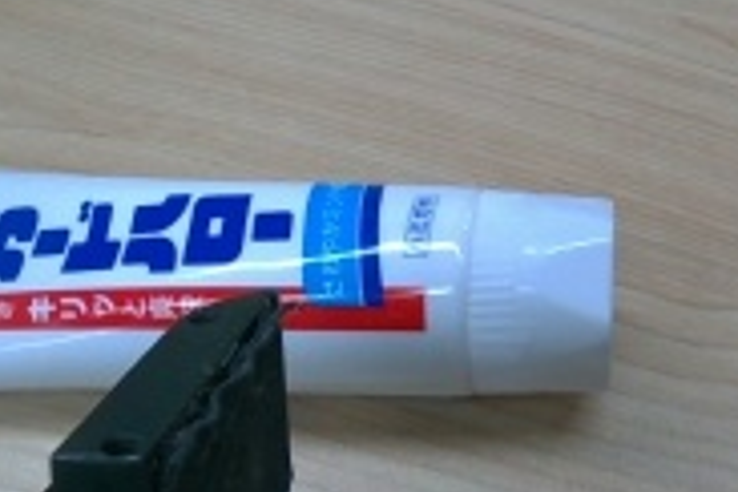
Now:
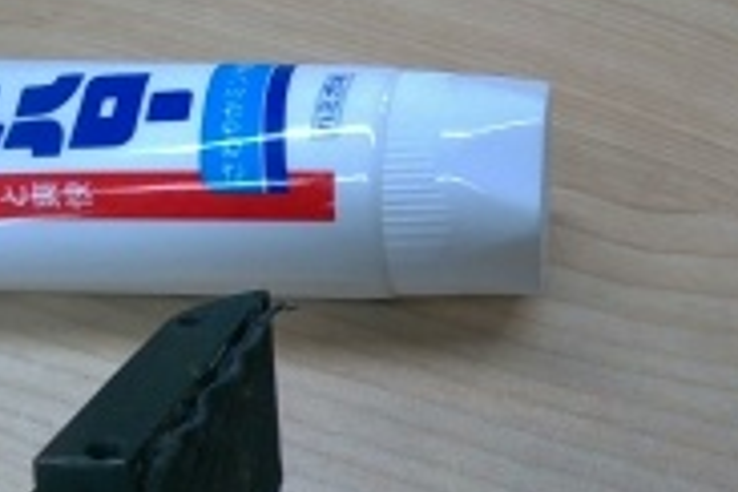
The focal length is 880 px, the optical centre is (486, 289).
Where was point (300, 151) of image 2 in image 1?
[394, 267]
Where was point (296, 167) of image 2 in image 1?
[391, 282]
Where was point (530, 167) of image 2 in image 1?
[601, 279]
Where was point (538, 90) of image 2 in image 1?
[605, 207]
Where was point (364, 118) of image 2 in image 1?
[451, 237]
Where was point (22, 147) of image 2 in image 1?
[139, 262]
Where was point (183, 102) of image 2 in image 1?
[285, 222]
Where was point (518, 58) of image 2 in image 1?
[571, 162]
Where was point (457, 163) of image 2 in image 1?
[535, 278]
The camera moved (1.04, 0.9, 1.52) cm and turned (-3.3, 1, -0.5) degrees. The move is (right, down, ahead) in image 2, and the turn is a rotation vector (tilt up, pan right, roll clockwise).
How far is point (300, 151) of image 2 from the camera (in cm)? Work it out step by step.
Same point in image 1: (394, 267)
Lens distortion: small
With the camera's turn undone = (394, 267) rotated by (3.3, -1, 0.5) degrees = (379, 215)
Shift in x = 379 - 300 = 79 px
Pixels from centre = 379 - 486 = -107 px
Depth = (focal length × move right - pixels from centre × move ahead) / shift = (880 × 1.04 - (-107) × 1.52) / 79 = (915.2 - (-162.64)) / 79 = 1077.84 / 79 = 13.6 cm
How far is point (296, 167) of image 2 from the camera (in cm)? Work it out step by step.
Same point in image 1: (391, 282)
Lens distortion: small
With the camera's turn undone = (391, 282) rotated by (3.3, -1, 0.5) degrees = (375, 230)
Shift in x = 375 - 296 = 79 px
Pixels from centre = 375 - 486 = -111 px
Depth = (focal length × move right - pixels from centre × move ahead) / shift = (880 × 1.04 - (-111) × 1.52) / 79 = (915.2 - (-168.72)) / 79 = 1083.92 / 79 = 13.7 cm
